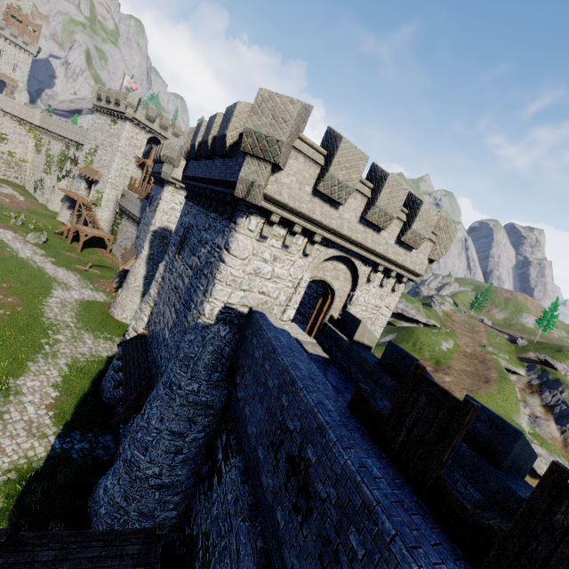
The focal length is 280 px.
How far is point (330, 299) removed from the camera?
1322 centimetres

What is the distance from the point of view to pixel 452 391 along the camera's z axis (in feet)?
115

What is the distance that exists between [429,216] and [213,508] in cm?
1382

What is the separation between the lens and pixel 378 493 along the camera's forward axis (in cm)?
407

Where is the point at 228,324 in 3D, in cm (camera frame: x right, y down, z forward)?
(-207, 150, 1058)

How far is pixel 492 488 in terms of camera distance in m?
6.03

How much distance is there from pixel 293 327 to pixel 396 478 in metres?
9.52

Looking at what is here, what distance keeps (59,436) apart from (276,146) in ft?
55.4

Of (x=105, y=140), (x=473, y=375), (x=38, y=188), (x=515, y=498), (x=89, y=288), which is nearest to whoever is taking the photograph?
(x=515, y=498)

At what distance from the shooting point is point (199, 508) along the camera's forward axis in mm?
10336

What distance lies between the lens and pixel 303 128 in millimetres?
9148

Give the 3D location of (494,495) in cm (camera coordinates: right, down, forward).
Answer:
(440, 442, 596)

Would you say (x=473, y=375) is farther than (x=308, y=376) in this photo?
Yes

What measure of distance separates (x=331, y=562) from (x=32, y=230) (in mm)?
53014

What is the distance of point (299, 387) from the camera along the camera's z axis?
20.8ft

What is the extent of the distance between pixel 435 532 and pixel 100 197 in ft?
176

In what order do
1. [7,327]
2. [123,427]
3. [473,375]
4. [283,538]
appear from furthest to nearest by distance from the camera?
[473,375] > [7,327] > [123,427] > [283,538]

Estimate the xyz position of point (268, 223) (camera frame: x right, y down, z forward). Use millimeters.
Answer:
(-570, -2111, 9859)

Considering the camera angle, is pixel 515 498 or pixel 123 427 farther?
pixel 123 427

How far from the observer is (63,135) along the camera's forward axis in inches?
2169

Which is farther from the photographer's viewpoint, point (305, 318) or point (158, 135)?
point (158, 135)

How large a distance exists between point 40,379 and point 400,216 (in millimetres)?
21800

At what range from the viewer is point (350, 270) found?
1309 cm
